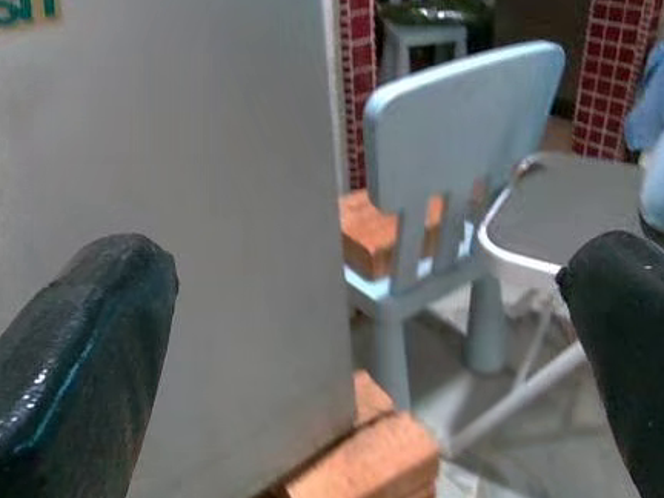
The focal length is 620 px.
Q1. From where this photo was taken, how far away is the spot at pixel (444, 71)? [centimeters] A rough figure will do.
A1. Around 80 centimeters.

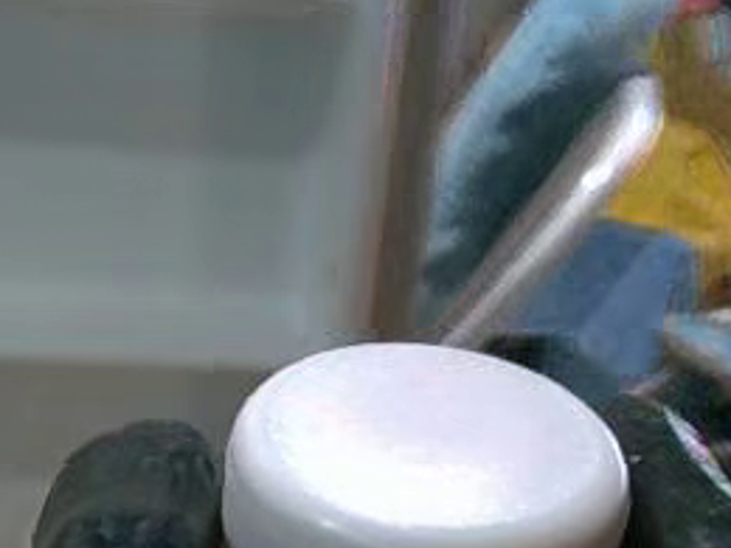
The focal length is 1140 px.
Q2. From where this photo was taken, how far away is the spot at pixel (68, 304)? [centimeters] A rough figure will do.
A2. Around 62 centimeters.

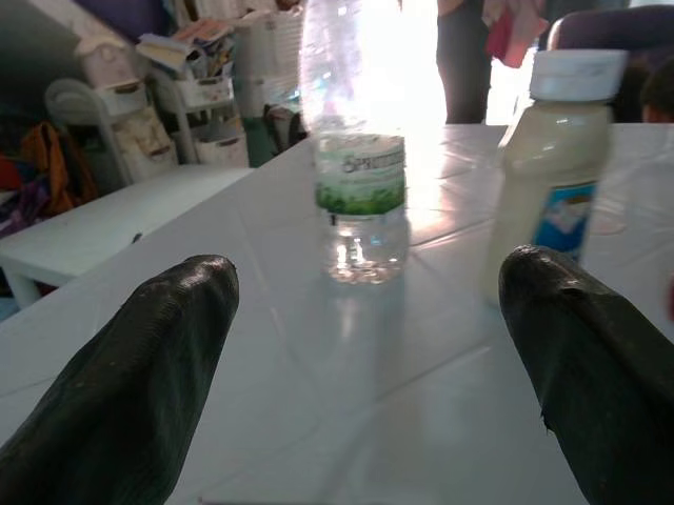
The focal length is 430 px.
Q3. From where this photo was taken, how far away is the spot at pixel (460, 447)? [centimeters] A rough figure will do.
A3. Around 18 centimeters.

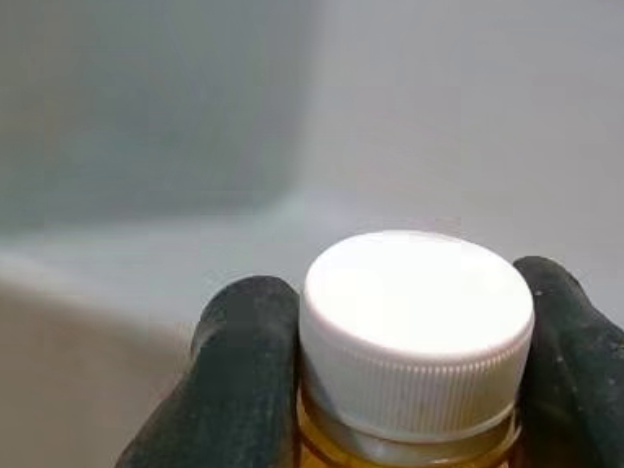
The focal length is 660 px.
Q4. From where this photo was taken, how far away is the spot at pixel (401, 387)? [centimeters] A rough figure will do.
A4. Around 7 centimeters.

